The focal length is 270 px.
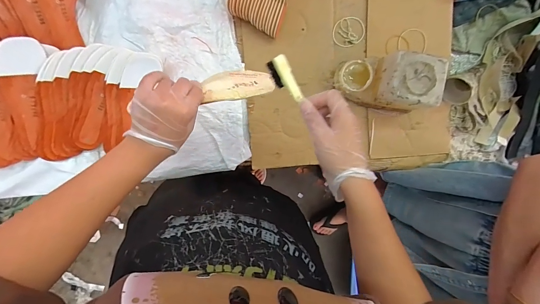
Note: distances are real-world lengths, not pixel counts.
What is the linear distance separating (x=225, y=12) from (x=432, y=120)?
22.27 inches

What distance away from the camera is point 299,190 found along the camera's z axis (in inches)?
56.65

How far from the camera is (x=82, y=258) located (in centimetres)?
137.6

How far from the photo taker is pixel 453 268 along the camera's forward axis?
1.781 ft

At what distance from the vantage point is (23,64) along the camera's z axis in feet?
1.759

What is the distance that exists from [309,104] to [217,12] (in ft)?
1.282

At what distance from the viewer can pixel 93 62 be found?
22.52 inches

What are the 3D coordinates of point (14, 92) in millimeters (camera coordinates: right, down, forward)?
(-508, -119, 547)

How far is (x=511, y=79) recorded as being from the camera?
2.434 feet

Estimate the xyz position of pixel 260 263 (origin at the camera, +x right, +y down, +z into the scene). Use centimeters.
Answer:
(-1.1, 13.0, 32.3)

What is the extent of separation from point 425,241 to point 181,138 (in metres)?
0.576

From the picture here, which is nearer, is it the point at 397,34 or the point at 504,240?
the point at 504,240

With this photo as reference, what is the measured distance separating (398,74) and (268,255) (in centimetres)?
44.8

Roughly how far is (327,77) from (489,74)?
0.449 metres

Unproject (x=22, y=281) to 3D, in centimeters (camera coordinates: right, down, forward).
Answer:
(-26.5, 13.8, 29.3)

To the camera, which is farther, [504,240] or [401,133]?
[401,133]

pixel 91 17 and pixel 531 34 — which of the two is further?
pixel 531 34

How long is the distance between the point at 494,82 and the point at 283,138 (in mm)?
583

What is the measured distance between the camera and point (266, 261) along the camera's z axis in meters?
0.329

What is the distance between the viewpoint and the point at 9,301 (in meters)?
0.237

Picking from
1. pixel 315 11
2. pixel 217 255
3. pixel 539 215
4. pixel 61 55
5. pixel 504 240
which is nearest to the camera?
pixel 217 255

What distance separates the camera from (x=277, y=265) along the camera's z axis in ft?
1.082

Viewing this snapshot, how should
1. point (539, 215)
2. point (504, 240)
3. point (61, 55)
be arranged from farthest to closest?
point (61, 55)
point (504, 240)
point (539, 215)
